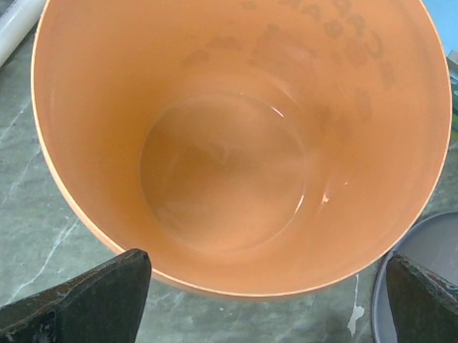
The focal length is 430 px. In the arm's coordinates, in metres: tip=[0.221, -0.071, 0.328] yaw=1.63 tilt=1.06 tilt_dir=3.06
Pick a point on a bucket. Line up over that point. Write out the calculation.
Bucket: at (242, 87)
Going straight down, the gripper lands at: (203, 268)
Offset right in the image ≈ 0.030 m
Offset up in the image ≈ 0.191 m
Image right, in the arm's axes = (cos(yaw), sin(yaw)) = (cos(1.63), sin(1.63)) = (-0.059, 0.998)
Image up, in the arm's axes = (-sin(yaw), cos(yaw)) = (-0.998, -0.059)
Move = offset right × image right + offset up × image up = 0.030 × (-0.059, 0.998) + 0.191 × (-0.998, -0.059) = (-0.192, 0.019) m
Target = tip + move = (0.221, -0.071) + (-0.192, 0.019) = (0.029, -0.052) m
Length of the move = √((-0.192)² + 0.019²) = 0.193 m
Lined up to begin with (within 0.02 m)? 0.193 ≥ 0.02, so no
